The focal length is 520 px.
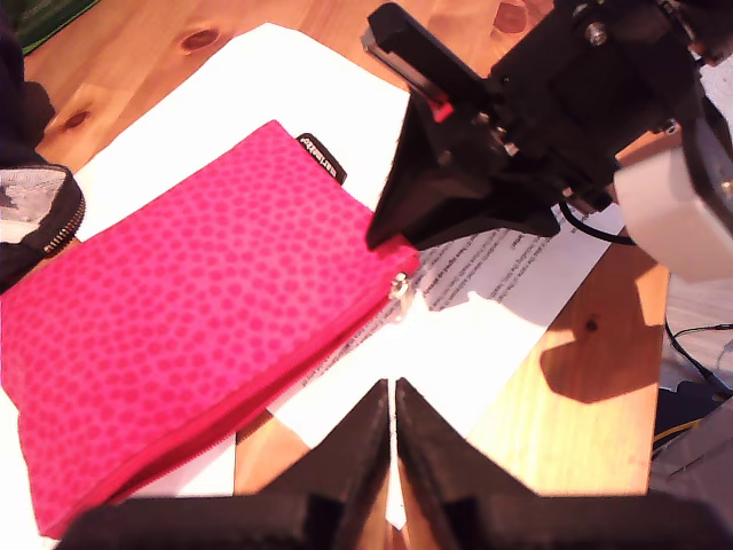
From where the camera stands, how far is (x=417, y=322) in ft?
0.90

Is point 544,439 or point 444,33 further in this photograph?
point 444,33

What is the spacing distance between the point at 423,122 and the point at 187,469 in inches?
7.60

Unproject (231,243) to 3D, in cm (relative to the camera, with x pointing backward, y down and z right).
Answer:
(-25.9, -1.9, -7.1)

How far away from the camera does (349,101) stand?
1.156 ft

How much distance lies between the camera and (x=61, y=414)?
0.738ft

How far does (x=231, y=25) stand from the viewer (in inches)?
15.88

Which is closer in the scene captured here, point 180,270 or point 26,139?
point 180,270

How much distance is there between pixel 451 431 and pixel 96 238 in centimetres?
23.1

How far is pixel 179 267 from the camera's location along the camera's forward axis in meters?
0.25

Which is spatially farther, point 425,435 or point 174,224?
point 174,224

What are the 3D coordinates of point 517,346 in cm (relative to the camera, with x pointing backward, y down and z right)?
(-26.2, 3.3, 7.2)

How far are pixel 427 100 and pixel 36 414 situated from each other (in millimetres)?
216

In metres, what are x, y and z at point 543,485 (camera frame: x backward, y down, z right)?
(-0.232, 0.091, 0.075)

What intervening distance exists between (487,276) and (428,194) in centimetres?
7.7

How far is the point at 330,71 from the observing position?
0.37 m

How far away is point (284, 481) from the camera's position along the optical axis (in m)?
0.08

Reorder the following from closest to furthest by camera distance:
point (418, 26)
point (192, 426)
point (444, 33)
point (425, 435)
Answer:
point (425, 435), point (418, 26), point (192, 426), point (444, 33)

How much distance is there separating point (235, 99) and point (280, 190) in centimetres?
12.6

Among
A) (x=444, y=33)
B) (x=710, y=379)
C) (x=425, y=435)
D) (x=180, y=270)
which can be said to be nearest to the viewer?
(x=425, y=435)

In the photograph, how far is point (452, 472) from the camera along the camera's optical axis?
3.34 inches

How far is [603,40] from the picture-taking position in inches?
6.97

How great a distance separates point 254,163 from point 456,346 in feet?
0.49
